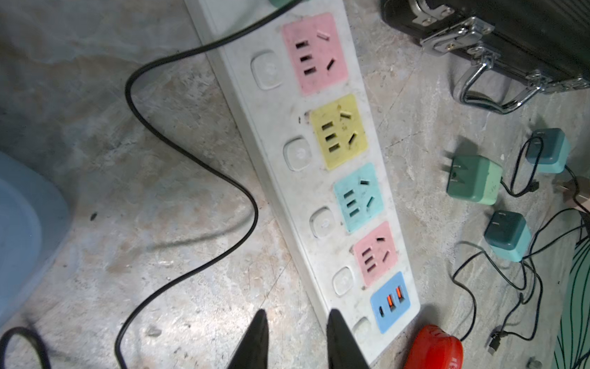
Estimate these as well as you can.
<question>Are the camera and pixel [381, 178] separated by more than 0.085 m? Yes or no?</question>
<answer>yes</answer>
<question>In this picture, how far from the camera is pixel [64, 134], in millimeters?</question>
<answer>Pixel [64, 134] sits about 111 mm away.</answer>
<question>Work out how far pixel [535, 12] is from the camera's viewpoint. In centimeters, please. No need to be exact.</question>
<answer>Pixel [535, 12] sits about 16 cm away.</answer>
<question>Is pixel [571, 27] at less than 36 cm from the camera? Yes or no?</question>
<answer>yes</answer>
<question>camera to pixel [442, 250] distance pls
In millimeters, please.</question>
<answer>Approximately 249 mm.</answer>
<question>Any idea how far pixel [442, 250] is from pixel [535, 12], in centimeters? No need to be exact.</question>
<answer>They're about 20 cm apart.</answer>
